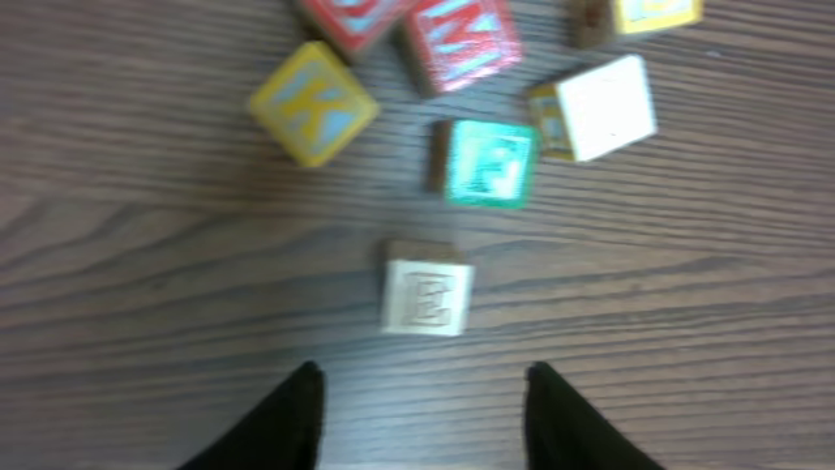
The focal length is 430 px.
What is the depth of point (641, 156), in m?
0.19
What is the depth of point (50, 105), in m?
0.15
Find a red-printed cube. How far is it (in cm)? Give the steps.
Pixel: (462, 37)
Opposite edges: (414, 51), (512, 24)
Apparent size = sqrt((512 - 414)**2 + (51 - 24)**2) = 102 px
Actual size ~ 3.3 cm
Depth = focal length * actual size / apparent size = 430 * 3.3 / 102 = 13.9 cm
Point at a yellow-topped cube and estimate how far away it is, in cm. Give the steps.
Pixel: (315, 109)
Opposite edges: (279, 69), (348, 142)
Apparent size = sqrt((348 - 279)**2 + (142 - 69)**2) = 100 px
Actual size ~ 3.1 cm
Depth = focal length * actual size / apparent size = 430 * 3.1 / 100 = 13.3 cm
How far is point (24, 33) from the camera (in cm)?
14.8
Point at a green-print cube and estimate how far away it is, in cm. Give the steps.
Pixel: (491, 148)
Opposite edges: (445, 160), (534, 167)
Apparent size = sqrt((534 - 445)**2 + (167 - 160)**2) = 89 px
Actual size ~ 3.2 cm
Depth = focal length * actual size / apparent size = 430 * 3.2 / 89 = 15.5 cm
